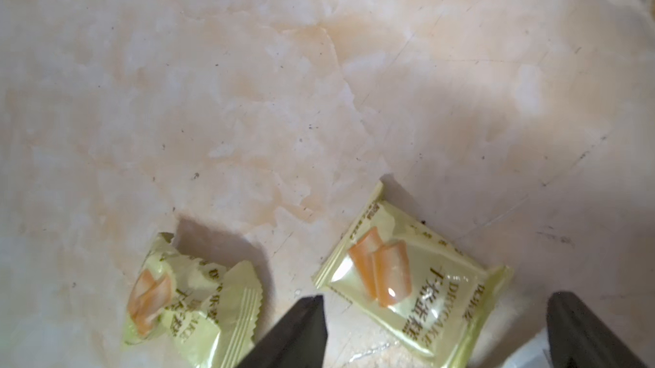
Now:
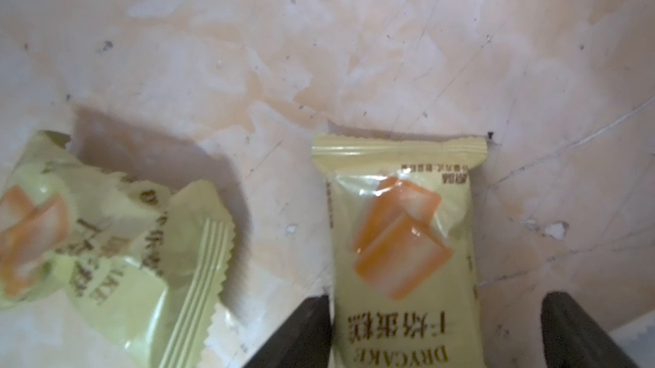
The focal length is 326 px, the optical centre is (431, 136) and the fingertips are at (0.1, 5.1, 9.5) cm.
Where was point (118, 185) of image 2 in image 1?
[197, 266]
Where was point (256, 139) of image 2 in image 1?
[277, 231]
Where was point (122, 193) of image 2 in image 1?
[199, 272]
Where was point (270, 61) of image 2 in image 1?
[286, 179]
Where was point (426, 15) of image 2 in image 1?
[380, 143]
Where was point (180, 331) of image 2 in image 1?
[227, 360]
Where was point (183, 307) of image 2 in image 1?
[229, 344]
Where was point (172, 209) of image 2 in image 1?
[226, 281]
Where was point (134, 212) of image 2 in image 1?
[205, 283]
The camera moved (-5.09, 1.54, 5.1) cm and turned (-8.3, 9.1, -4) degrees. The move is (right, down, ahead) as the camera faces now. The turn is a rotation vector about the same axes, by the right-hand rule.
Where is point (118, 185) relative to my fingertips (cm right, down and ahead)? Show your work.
Same point in image 1: (197, 266)
Lens distortion: small, but non-square pixels can throw off triangulation
Estimated depth ~ 9.4 cm
Right of the camera = (x - centre x) * depth / focal length = (118 - 431) * 9.4 / 326 = -9.0 cm
Down from the camera = (y - centre y) * depth / focal length = (185 - 136) * 9.4 / 326 = 1.4 cm
Offset = (right, down, depth) - fingertips = (-9.0, 1.4, 9.4) - (0.1, 5.1, 9.5) = (-9.1, -3.7, -0.1) cm
Is that point where the fingertips would close? no
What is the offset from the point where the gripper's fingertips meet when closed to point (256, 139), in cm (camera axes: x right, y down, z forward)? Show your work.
Same point in image 1: (277, 231)
Lens distortion: small
Without the rotation = (277, 231) rotated by (8.3, -9.1, 4) degrees = (209, 175)
Shift in x = 209 - 256 = -47 px
Pixels from centre = 209 - 431 = -222 px
Depth = (focal length * move right - pixels from centre * move ahead) / shift = (326 * (-5.09) - (-222) * 5.1) / (-47) = (-1659.34 - (-1132.2)) / (-47) = -527.14 / (-47) = 11.2 cm
Right of the camera = (x - centre x) * depth / focal length = (256 - 431) * 11.2 / 326 = -6.0 cm
Down from the camera = (y - centre y) * depth / focal length = (139 - 136) * 11.2 / 326 = 0.1 cm
Offset = (right, down, depth) - fingertips = (-6.0, 0.1, 11.2) - (0.1, 5.1, 9.5) = (-6.1, -5.0, 1.7) cm
Is that point where the fingertips would close? no
